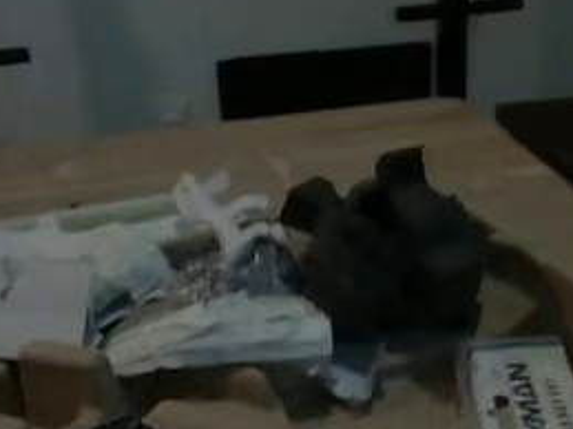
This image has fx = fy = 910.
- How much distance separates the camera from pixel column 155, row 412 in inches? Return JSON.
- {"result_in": 14.6}
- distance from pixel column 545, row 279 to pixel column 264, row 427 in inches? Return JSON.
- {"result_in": 6.9}
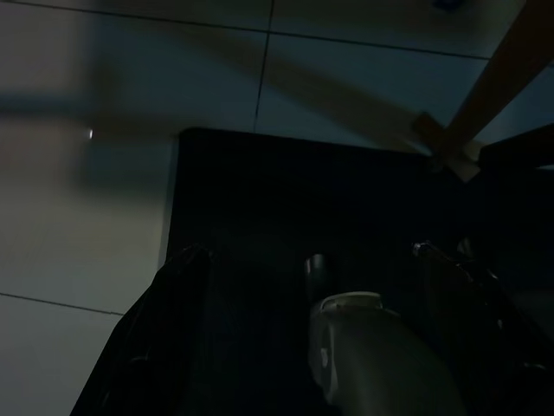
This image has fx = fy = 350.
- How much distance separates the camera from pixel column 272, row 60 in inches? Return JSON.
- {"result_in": 27.4}
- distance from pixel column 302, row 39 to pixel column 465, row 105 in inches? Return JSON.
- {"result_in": 14.6}
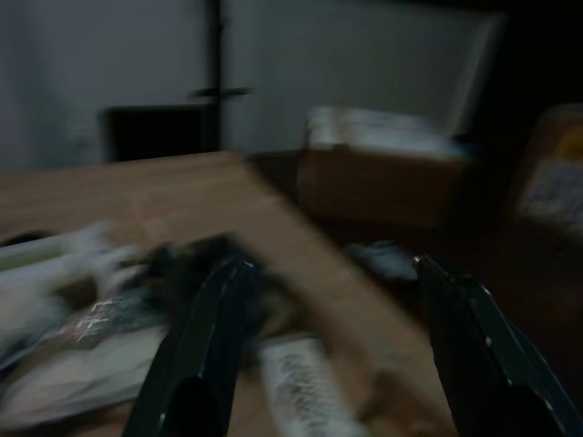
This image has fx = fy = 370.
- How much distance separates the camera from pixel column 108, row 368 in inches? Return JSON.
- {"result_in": 9.7}
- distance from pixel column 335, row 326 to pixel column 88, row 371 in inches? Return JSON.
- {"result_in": 7.3}
